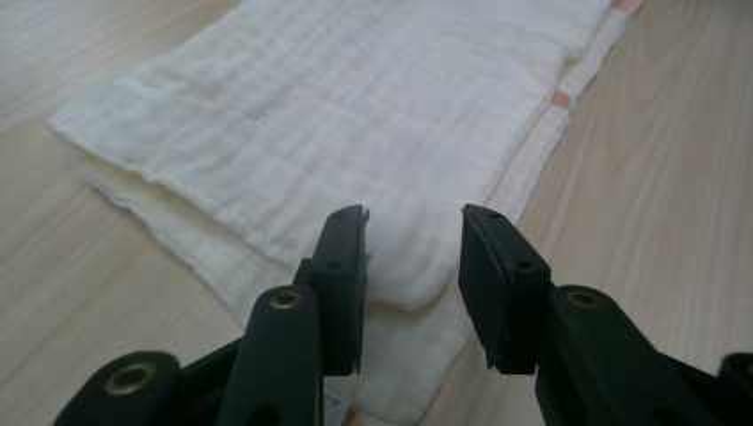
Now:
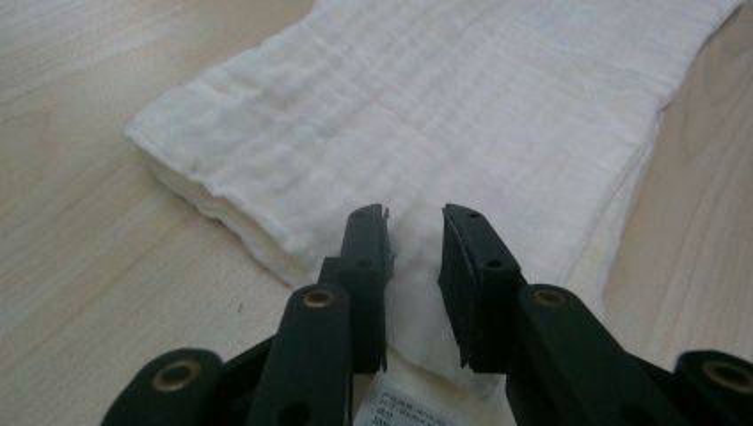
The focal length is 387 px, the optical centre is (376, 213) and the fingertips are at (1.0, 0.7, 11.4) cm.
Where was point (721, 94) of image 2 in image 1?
[646, 99]
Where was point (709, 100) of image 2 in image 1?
[634, 106]
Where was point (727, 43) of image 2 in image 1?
[650, 44]
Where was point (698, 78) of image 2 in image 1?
[623, 84]
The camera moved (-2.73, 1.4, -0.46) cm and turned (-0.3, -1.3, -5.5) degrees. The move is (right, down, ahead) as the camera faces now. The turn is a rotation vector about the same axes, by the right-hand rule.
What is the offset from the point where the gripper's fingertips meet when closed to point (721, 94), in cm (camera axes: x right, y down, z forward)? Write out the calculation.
Match in image 1: (646, 99)
Lens distortion: small
Corrected for the turn = (646, 99) rotated by (0.3, 1.3, 5.5) degrees = (670, 122)
Disparity in x = 670 - 721 = -51 px
Pixels from centre = 670 - 376 = 294 px
Depth = (focal length * move right - pixels from centre * move ahead) / disparity = (387 * (-2.73) - 294 * (-0.46)) / (-51) = (-1056.51 - (-135.24)) / (-51) = -921.27 / (-51) = 18.1 cm
Right of the camera ≈ 16.3 cm
Down from the camera ≈ -5.6 cm
Offset = (right, down, depth) - fingertips = (16.3, -5.6, 18.1) - (1.0, 0.7, 11.4) = (15.3, -6.3, 6.7) cm
Between the fingers? no
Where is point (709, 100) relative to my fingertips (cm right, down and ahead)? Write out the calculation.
Match in image 1: (634, 106)
Lens distortion: small
Corrected for the turn = (634, 106) rotated by (0.3, 1.3, 5.5) degrees = (657, 128)
Disparity in x = 657 - 709 = -52 px
Pixels from centre = 657 - 376 = 281 px
Depth = (focal length * move right - pixels from centre * move ahead) / disparity = (387 * (-2.73) - 281 * (-0.46)) / (-52) = (-1056.51 - (-129.26)) / (-52) = -927.25 / (-52) = 17.8 cm
Right of the camera ≈ 15.5 cm
Down from the camera ≈ -5.3 cm
Offset = (right, down, depth) - fingertips = (15.5, -5.3, 17.8) - (1.0, 0.7, 11.4) = (14.5, -6.0, 6.4) cm
Between the fingers? no
